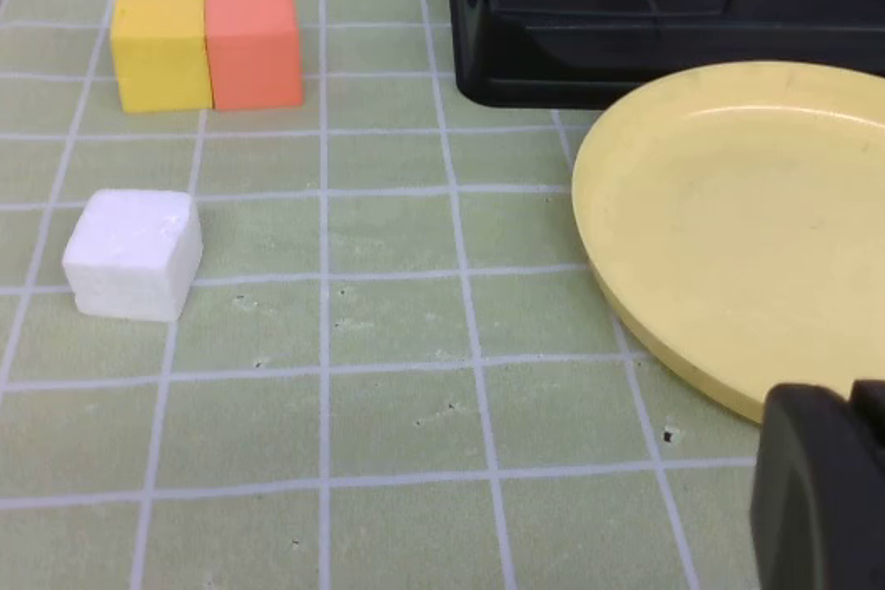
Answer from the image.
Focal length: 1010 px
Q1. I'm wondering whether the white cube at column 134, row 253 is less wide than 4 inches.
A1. Yes

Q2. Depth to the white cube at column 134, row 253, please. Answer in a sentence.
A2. Measured from the camera, the white cube at column 134, row 253 is 322 millimetres away.

